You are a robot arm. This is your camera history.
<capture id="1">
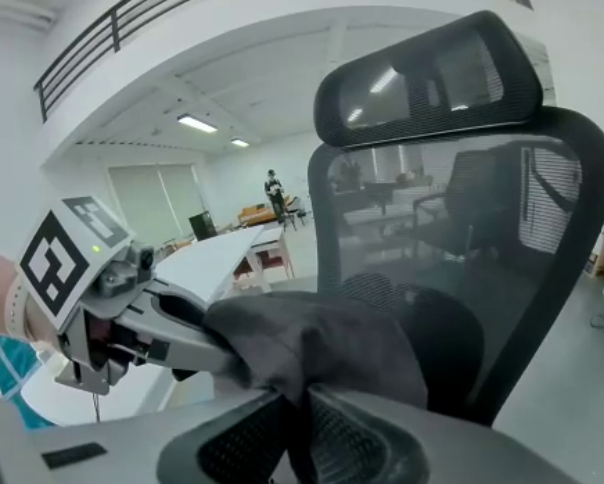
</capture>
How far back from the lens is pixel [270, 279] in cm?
Estimated at 241 centimetres.
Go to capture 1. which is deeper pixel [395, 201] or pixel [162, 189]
Pixel [162, 189] is more distant.
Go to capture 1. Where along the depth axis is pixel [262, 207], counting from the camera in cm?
Its depth is about 686 centimetres.
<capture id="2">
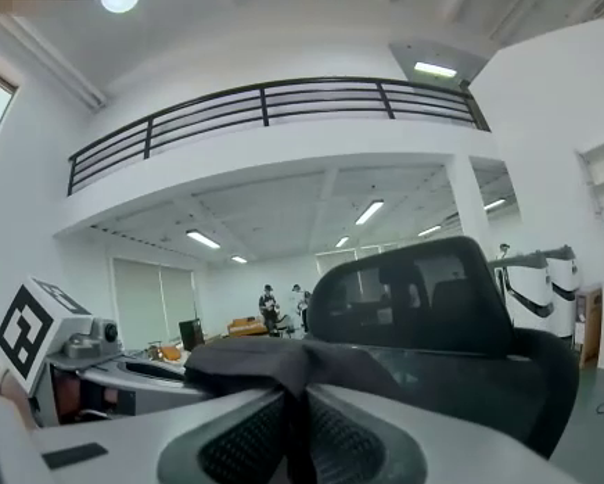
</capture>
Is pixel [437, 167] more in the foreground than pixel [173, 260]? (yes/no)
Yes
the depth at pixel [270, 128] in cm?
206 centimetres.
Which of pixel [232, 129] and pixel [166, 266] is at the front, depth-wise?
Pretty sure it's pixel [232, 129].
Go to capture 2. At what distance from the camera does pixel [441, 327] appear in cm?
Estimated at 25 centimetres.
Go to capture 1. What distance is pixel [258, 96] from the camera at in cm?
337 centimetres.
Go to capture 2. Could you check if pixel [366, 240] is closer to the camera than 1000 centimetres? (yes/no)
Yes
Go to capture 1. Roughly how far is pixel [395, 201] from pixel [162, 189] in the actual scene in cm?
Around 529 centimetres.
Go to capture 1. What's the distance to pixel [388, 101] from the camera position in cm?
The camera is 31 centimetres from pixel [388, 101].
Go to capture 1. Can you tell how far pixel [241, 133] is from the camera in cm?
Pixel [241, 133] sits about 510 centimetres away.
